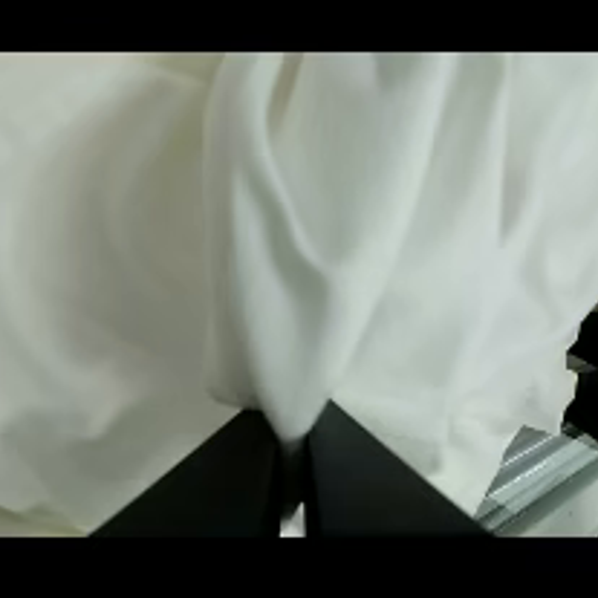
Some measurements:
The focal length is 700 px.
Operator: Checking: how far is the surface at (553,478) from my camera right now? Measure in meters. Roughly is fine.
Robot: 0.49
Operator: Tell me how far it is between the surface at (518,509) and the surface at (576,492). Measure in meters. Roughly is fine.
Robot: 0.08
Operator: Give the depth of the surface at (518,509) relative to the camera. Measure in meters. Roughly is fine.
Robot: 0.47
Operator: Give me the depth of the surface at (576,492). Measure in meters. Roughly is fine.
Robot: 0.52
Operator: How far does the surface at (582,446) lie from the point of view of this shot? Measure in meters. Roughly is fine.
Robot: 0.50
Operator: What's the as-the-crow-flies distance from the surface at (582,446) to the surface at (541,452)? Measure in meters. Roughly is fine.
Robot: 0.06
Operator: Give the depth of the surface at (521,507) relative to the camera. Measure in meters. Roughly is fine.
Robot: 0.47
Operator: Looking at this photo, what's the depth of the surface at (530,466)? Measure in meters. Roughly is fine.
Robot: 0.46
